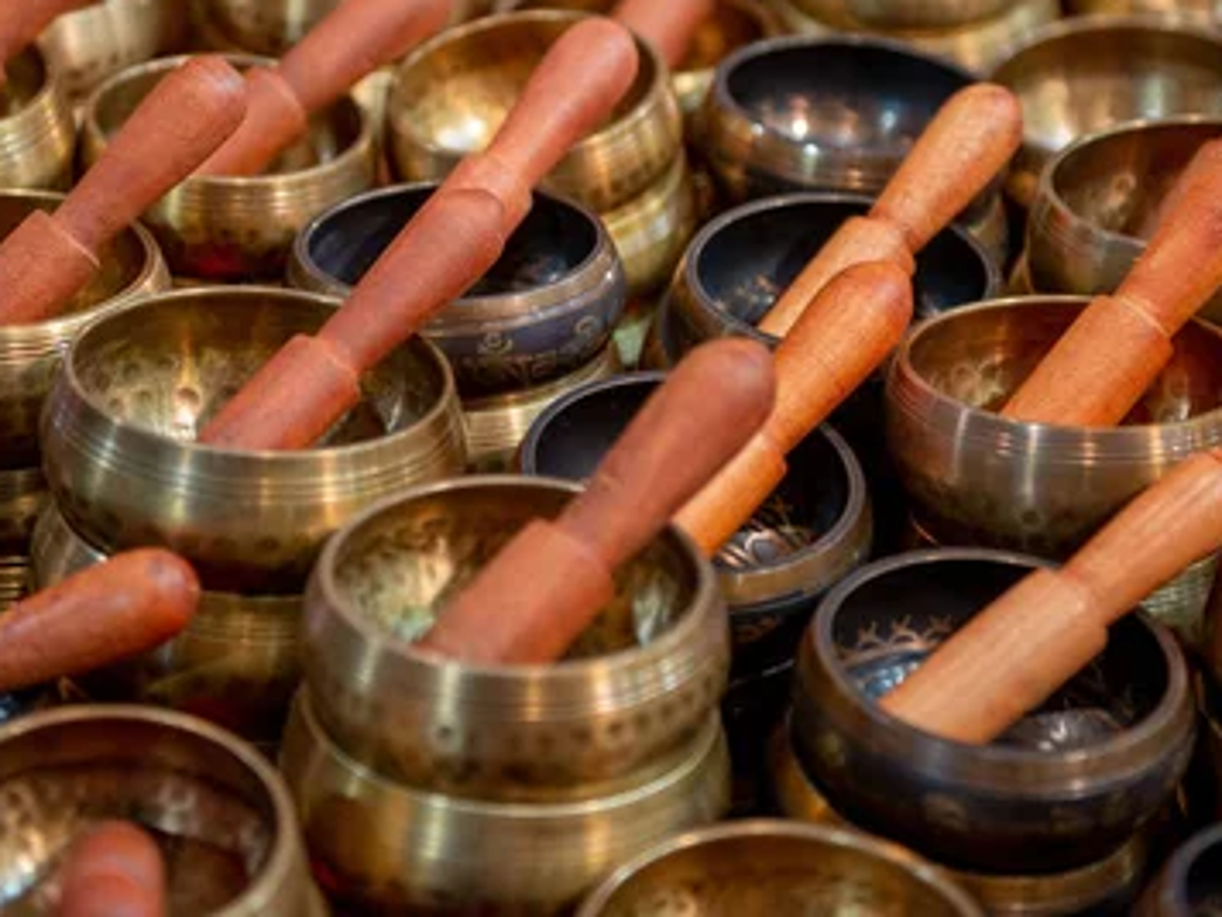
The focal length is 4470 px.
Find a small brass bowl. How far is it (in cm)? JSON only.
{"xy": [217, 485], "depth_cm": 105.0}
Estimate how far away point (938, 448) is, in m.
1.10
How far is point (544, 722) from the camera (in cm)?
98.4
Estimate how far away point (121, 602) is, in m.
1.01
